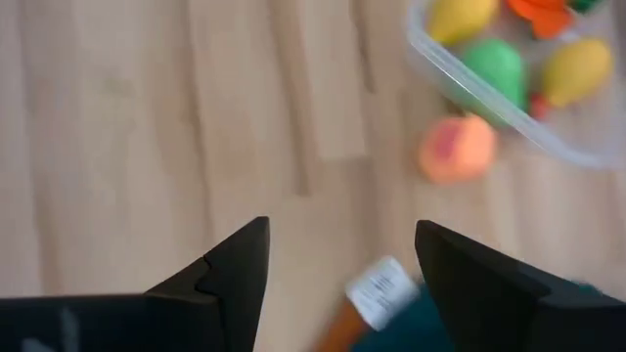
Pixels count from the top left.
### How far is the point at column 99, row 190 from where the picture was taken?
roughly 253 mm

### How far is the point at column 184, row 42 from where the picture was taken?
roughly 262 mm

### How far is the point at column 90, row 244 from where the picture was taken?
roughly 251 mm

### How far is the point at column 589, row 163 from where the picture was taken?
roughly 271 mm

